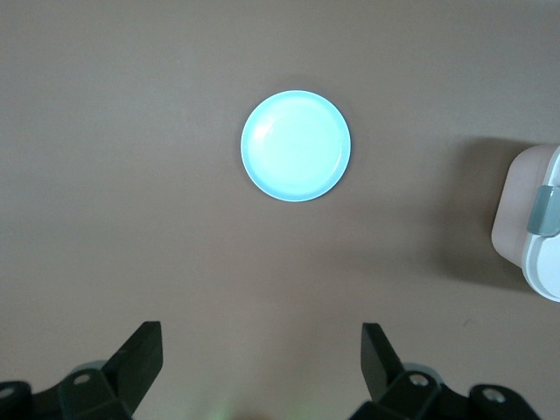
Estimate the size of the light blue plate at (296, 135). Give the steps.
Actual size: about 18.5 cm
Opposite edges: (295, 91), (295, 201)
Size in the image = 201 - 91 = 110 px
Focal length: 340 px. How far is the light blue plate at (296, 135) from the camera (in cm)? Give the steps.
Depth = focal length * actual size / size in the image = 340 * 18.5 / 110 = 57.2 cm
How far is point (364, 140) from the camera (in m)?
0.583
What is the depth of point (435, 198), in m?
0.593
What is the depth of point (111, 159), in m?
0.615
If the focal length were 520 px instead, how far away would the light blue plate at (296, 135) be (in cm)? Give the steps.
Depth = focal length * actual size / size in the image = 520 * 18.5 / 110 = 87.5 cm
